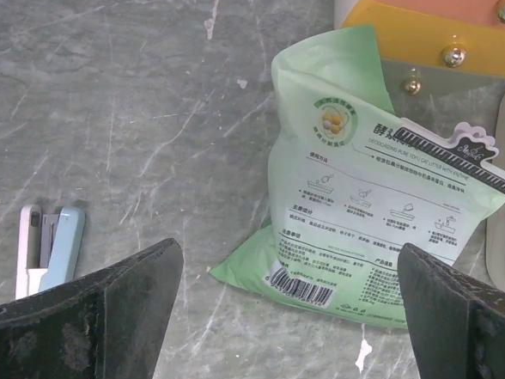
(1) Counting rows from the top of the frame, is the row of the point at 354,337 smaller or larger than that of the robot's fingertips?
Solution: Larger.
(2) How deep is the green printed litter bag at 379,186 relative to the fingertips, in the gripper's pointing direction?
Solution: Approximately 158 mm.
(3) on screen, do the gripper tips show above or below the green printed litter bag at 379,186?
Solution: Below.
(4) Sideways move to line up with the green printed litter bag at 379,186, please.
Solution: Right: 77 mm.
